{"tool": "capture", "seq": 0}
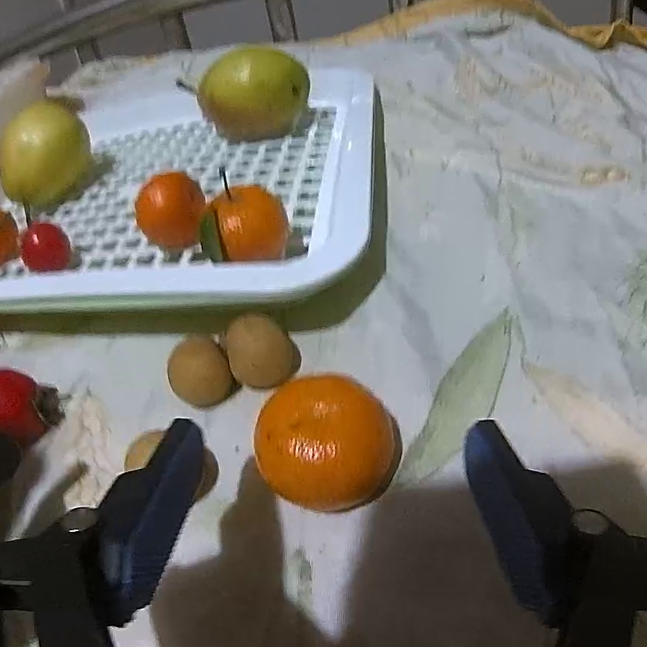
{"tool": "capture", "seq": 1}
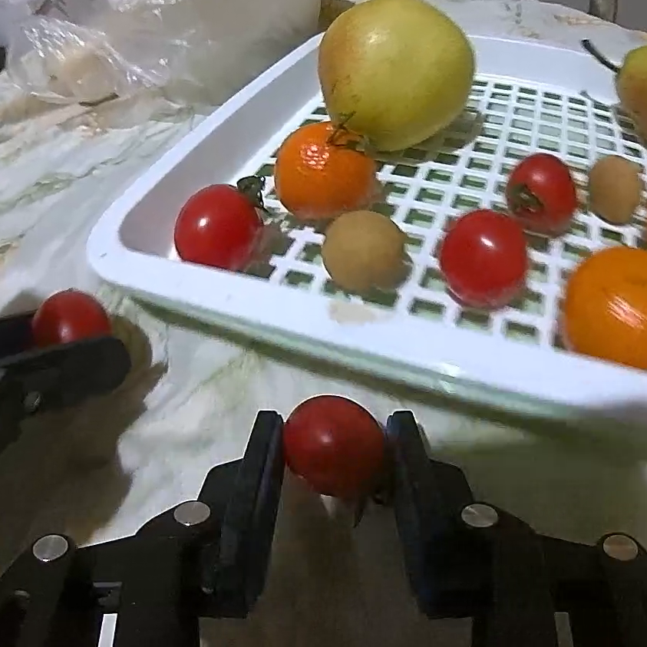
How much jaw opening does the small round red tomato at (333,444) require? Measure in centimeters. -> 2.8 cm
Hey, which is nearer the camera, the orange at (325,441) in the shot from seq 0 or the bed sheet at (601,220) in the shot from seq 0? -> the orange
